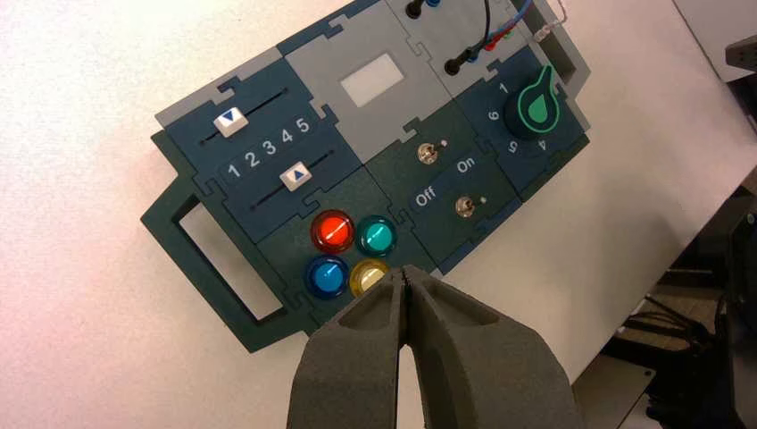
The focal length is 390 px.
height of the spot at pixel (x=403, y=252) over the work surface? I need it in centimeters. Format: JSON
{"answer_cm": 8.1}
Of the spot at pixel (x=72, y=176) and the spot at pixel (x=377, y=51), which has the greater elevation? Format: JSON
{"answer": "spot at pixel (x=377, y=51)"}
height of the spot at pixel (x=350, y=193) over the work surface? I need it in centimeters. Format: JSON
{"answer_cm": 8.1}
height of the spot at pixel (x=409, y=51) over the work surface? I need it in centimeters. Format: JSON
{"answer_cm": 8.1}
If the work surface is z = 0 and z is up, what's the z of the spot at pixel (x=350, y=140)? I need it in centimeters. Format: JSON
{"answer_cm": 8.0}
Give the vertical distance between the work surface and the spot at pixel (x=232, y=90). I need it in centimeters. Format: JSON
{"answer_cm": 8.1}
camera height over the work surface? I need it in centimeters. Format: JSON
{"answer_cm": 36.7}
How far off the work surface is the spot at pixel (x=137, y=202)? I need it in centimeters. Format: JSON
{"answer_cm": 0.0}
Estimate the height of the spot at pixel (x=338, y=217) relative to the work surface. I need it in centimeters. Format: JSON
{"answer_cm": 8.7}
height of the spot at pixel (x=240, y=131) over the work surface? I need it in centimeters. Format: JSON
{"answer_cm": 8.0}
